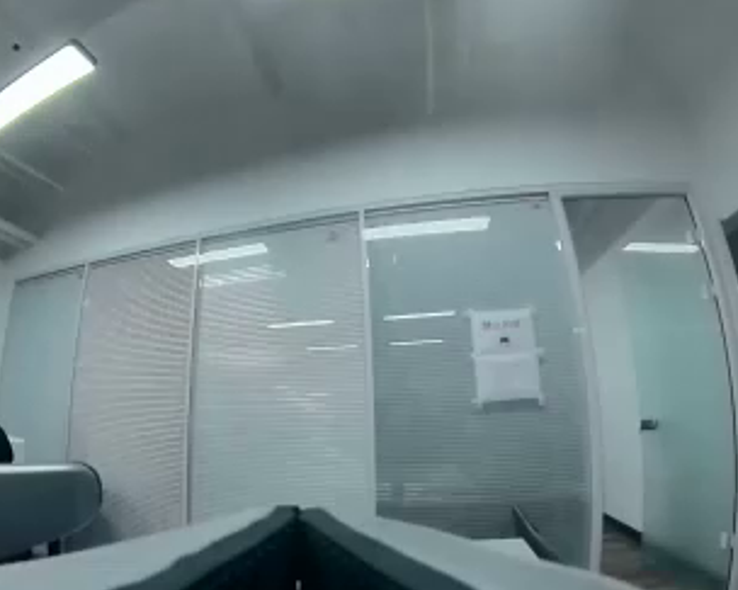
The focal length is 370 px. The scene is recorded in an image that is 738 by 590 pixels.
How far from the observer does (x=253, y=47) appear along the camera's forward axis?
1.937 metres

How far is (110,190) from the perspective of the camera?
2203 mm

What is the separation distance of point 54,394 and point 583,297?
3088 millimetres

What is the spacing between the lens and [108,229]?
2.109m

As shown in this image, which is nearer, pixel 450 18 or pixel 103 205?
pixel 450 18

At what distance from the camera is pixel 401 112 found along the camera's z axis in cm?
204.1

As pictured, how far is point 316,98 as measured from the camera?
2147 millimetres

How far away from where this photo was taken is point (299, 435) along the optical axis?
1.613 m

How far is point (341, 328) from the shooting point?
172.3 centimetres

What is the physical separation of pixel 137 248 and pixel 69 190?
1148 mm

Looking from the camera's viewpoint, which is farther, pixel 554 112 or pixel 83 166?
pixel 83 166

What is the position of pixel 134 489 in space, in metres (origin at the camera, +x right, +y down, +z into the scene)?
(-1.272, 1.083, 1.592)

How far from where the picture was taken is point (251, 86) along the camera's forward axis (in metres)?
2.157

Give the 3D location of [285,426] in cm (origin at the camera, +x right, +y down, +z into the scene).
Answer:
(-38.4, 62.3, 163.1)

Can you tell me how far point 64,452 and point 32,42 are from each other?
2735 millimetres

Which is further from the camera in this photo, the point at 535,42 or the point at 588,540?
the point at 535,42

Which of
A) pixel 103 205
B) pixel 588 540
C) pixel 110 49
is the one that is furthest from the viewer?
pixel 103 205

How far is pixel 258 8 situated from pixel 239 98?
1.987 feet

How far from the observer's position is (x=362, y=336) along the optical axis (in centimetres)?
170.4

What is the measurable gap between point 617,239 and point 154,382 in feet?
8.215

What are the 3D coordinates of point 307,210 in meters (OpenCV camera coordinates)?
(-0.323, -0.462, 1.945)

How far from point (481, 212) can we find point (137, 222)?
2.067m

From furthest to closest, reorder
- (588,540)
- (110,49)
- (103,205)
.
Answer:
(103,205)
(110,49)
(588,540)
